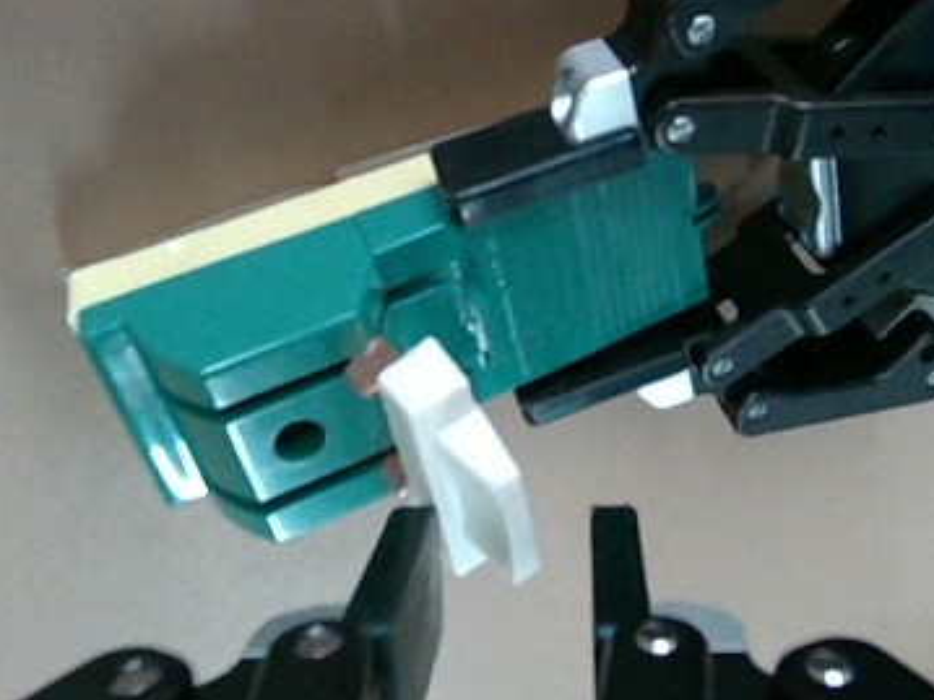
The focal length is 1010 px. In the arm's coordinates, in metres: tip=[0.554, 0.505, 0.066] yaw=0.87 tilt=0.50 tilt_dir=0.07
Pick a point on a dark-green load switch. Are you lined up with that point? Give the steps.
Dark-green load switch: at (430, 310)
Where the gripper would land: (408, 330)
Offset right in the image ≈ -0.001 m
Offset up in the image ≈ 0.025 m
Image right, in the arm's axes = (cos(yaw), sin(yaw)) = (cos(0.87), sin(0.87)) = (0.645, 0.764)
Image up, in the arm's axes = (-sin(yaw), cos(yaw)) = (-0.764, 0.645)
Move = offset right × image right + offset up × image up = -0.001 × (0.645, 0.764) + 0.025 × (-0.764, 0.645) = (-0.020, 0.015) m
New position = tip + move = (0.554, 0.505) + (-0.020, 0.015) = (0.534, 0.520) m
Length of the move = √((-0.020)² + 0.015²) = 0.025 m
Lined up (within 0.02 m)? 0.025 ≥ 0.02, so no
